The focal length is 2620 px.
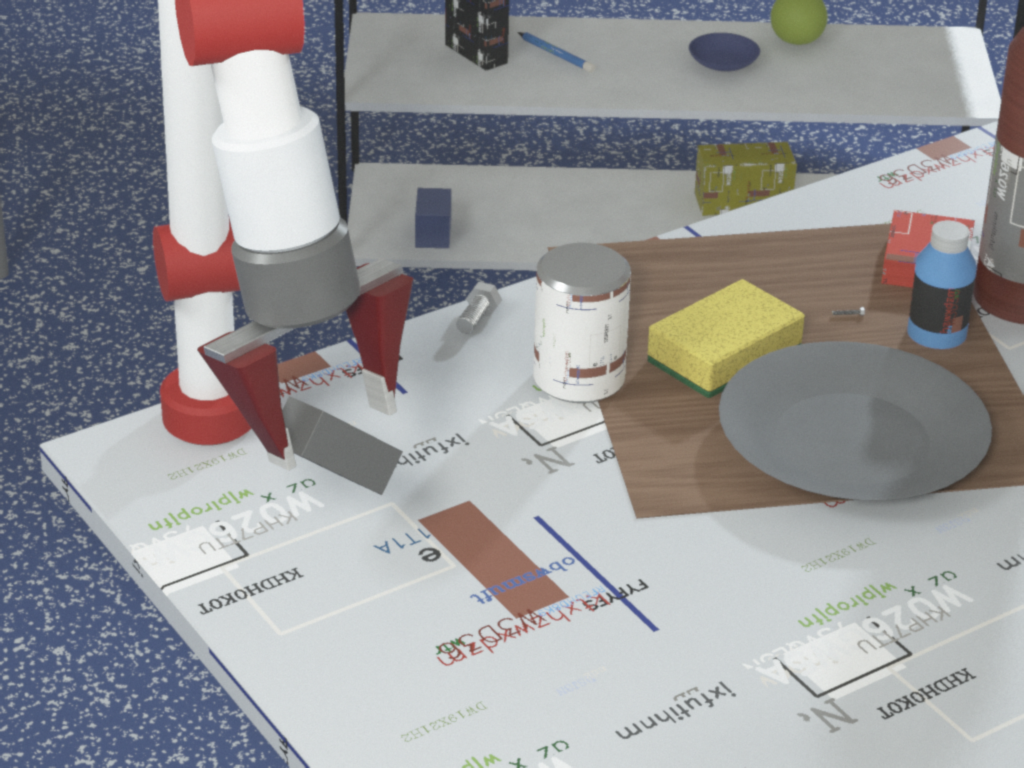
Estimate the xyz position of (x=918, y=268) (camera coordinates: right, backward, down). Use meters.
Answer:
(0.333, -2.142, -0.094)

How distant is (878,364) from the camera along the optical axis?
6.941 ft

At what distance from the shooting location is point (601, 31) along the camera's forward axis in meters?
3.65

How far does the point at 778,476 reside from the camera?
1978 mm

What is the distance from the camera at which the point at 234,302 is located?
3534 mm

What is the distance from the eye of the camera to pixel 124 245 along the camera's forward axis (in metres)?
3.65

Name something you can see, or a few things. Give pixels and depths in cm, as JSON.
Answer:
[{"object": "plate", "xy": [855, 420], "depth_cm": 207.3}, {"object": "sponge", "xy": [722, 336], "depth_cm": 211.1}]

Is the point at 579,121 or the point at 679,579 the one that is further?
the point at 579,121

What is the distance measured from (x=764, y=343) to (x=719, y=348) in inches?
1.72

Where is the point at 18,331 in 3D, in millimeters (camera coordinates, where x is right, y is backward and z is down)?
(-653, -3467, -70)

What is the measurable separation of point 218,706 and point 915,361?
1067 mm

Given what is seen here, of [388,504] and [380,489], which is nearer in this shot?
[380,489]

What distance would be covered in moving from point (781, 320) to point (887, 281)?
15.5 centimetres

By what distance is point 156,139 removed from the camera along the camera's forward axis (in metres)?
3.89

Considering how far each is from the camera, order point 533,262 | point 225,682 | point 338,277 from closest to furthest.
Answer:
point 338,277 → point 225,682 → point 533,262

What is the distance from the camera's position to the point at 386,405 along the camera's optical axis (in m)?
1.60

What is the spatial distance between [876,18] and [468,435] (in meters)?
2.38

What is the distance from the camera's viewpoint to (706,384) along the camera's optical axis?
2.09 m
